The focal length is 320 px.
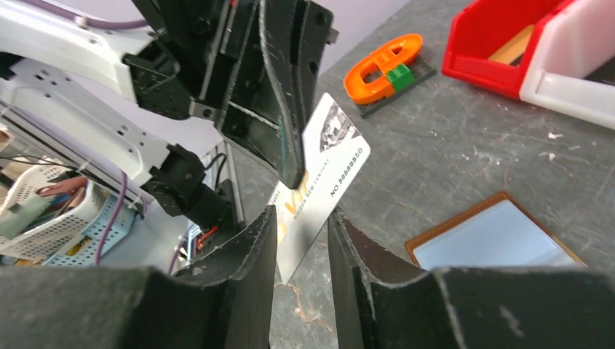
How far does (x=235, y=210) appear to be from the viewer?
549mm

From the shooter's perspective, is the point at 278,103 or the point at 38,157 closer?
the point at 278,103

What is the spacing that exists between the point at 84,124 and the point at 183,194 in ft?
0.506

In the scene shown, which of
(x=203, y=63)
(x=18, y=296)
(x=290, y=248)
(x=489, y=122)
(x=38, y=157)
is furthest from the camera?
(x=38, y=157)

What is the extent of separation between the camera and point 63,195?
0.763 metres

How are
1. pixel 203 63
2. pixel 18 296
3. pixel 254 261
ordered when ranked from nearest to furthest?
pixel 18 296 → pixel 254 261 → pixel 203 63

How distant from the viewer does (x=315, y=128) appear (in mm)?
159

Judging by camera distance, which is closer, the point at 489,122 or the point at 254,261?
the point at 254,261

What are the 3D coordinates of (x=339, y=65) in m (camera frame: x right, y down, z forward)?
(0.070, -0.237, 0.688)

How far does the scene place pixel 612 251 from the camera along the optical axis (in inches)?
8.51

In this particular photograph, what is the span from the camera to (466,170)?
327mm

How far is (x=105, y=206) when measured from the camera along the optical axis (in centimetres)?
74.7

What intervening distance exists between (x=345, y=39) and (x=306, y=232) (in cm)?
72.0

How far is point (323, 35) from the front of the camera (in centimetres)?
20.1

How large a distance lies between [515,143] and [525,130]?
0.059 ft

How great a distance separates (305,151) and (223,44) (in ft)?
0.297

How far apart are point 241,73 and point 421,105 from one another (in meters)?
0.312

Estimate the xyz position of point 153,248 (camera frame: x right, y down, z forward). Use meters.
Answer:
(-0.318, 0.152, 0.644)

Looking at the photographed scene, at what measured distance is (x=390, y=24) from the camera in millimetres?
669

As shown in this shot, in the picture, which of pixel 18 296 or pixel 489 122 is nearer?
pixel 18 296

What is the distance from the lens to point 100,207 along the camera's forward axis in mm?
737

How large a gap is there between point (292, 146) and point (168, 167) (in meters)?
0.355

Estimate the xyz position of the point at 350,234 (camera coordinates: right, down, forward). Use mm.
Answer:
(14, 20, 103)
